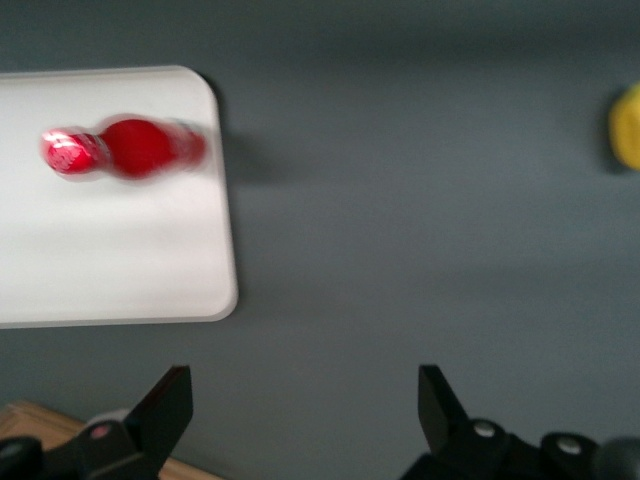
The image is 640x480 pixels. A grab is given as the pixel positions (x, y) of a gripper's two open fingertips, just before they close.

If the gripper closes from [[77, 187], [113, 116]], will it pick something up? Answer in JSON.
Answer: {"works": true}

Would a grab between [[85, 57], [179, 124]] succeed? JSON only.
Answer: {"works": false, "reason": "misses"}

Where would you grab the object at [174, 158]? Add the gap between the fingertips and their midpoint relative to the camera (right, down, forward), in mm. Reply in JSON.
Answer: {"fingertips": [[106, 115], [116, 188]], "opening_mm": 47, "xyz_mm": [-141, -58, 253]}

